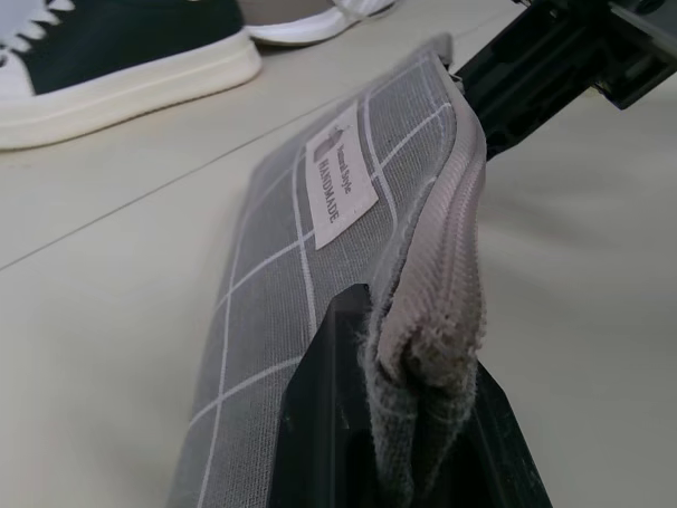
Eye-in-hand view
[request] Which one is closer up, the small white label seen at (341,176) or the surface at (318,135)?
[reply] That's the small white label seen at (341,176).
